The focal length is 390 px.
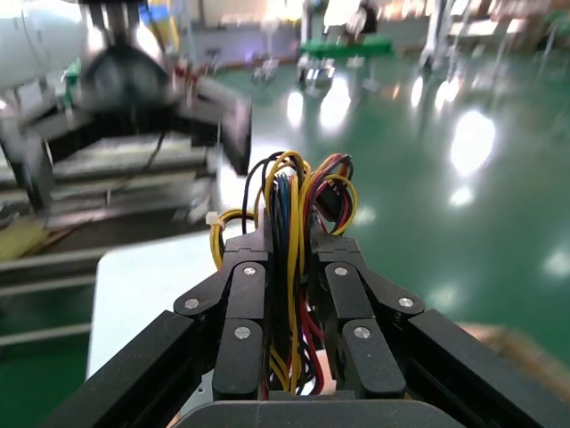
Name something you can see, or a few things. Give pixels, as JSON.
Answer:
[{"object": "wires", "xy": [294, 205]}]

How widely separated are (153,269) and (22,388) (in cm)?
108.7

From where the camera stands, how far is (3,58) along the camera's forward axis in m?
0.45

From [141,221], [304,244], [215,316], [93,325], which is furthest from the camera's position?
[141,221]

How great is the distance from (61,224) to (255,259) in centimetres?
192.5

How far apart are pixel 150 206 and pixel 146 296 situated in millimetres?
1065

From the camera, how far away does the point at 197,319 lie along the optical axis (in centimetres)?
9.5

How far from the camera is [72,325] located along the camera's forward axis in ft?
5.92

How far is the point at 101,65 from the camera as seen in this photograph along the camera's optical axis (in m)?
0.27

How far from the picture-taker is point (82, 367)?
1602 millimetres

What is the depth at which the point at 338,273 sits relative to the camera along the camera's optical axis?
0.11 metres

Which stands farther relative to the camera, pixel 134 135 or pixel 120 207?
pixel 120 207

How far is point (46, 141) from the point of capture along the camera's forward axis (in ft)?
0.69

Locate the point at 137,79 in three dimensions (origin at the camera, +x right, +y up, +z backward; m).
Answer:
(-0.105, 0.095, -0.270)

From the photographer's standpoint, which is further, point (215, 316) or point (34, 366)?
point (34, 366)

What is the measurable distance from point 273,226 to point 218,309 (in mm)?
47

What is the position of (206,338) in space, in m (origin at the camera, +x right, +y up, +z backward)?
(-0.021, -0.032, -0.099)

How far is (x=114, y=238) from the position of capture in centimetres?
165.2
